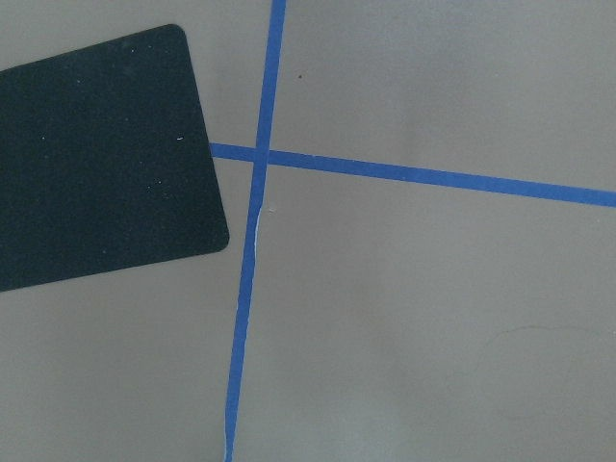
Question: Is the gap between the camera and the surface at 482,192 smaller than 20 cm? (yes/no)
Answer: no

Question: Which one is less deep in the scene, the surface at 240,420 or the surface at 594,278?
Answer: the surface at 594,278

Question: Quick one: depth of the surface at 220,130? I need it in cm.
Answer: approximately 32.0 cm

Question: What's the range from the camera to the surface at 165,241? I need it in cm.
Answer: approximately 33.4 cm

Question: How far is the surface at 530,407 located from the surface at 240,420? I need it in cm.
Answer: approximately 21.5 cm

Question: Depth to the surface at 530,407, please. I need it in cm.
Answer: approximately 31.7 cm

